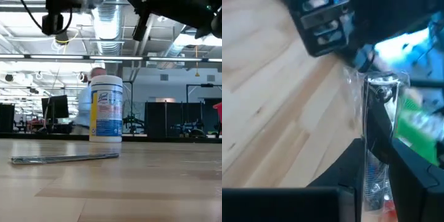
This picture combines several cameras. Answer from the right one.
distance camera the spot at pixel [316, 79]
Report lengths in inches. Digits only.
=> 19.8
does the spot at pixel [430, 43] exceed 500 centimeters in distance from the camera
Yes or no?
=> no
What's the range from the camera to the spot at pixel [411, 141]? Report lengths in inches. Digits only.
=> 21.8
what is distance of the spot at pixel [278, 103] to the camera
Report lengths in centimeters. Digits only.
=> 41.0
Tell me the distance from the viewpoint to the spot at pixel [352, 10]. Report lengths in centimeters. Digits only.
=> 15.4
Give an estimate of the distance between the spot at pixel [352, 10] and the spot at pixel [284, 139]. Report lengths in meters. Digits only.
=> 0.279
